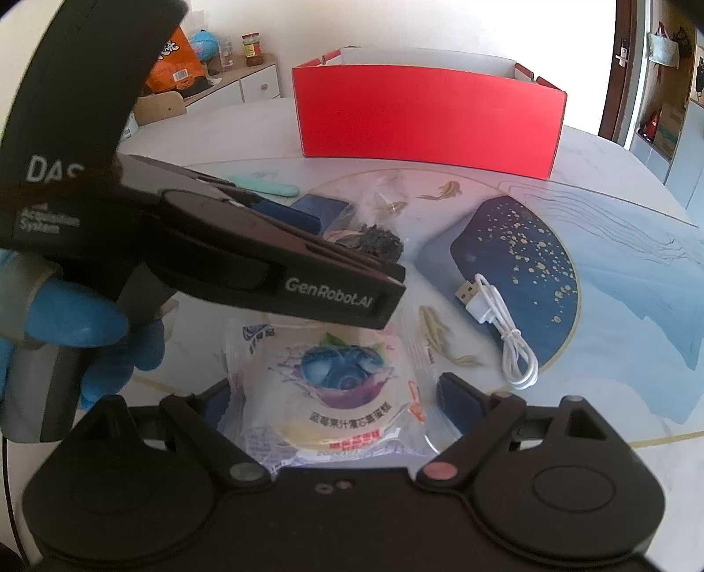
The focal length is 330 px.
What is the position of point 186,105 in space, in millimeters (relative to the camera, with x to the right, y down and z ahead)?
(-386, -473, 624)

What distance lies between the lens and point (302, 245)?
9.6 cm

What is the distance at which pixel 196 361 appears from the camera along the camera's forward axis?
17.8 cm

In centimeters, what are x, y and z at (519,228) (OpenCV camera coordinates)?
(14.5, -6.0, 24.1)

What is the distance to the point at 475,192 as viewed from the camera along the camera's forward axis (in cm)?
27.9

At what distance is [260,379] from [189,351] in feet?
0.310

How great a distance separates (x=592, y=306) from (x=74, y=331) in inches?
11.00

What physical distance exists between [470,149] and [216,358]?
0.989 feet

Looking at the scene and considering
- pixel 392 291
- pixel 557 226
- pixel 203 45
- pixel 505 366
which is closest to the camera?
pixel 392 291

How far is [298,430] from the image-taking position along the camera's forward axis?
10.5 centimetres

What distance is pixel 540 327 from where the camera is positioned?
176 mm

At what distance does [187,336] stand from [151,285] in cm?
9.6

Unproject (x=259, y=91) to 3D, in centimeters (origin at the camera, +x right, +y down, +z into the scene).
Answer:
(-29.5, -72.0, 93.5)

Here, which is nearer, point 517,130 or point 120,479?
point 120,479

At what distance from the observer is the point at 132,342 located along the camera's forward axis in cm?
11.4

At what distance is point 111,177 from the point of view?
0.207 ft

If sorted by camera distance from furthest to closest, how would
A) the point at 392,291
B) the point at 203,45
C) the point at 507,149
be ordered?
the point at 203,45 > the point at 507,149 > the point at 392,291

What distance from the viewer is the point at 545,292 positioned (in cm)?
19.4

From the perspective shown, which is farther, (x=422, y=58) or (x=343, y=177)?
(x=422, y=58)

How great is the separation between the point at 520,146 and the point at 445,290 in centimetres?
20.4

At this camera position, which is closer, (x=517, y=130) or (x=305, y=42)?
(x=517, y=130)

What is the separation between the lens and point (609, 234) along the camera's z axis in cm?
23.3

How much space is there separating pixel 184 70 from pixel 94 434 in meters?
0.872
